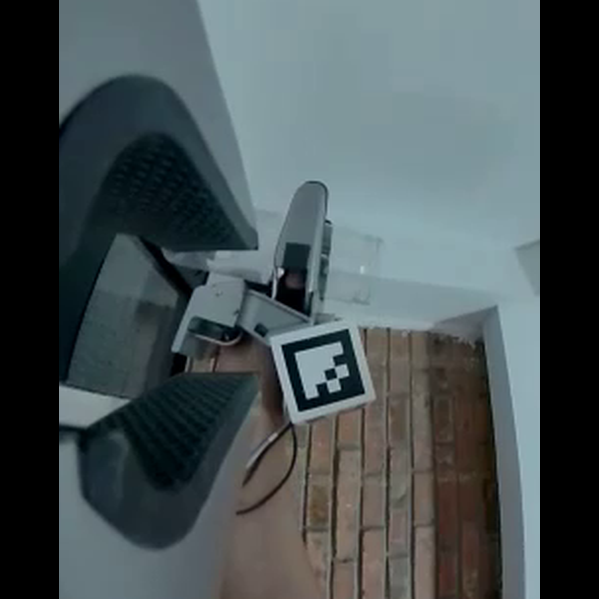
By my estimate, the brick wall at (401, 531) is 0.51 m from the camera.
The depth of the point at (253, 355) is 0.24 m.
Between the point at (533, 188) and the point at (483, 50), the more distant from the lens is the point at (533, 188).
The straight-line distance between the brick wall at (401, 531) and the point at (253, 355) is 0.58 m.
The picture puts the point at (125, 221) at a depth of 0.09 m.
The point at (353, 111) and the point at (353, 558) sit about 0.84 m from each other.
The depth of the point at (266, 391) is 0.24 m.
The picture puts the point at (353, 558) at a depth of 0.49 m.
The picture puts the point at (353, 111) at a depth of 0.44 m.
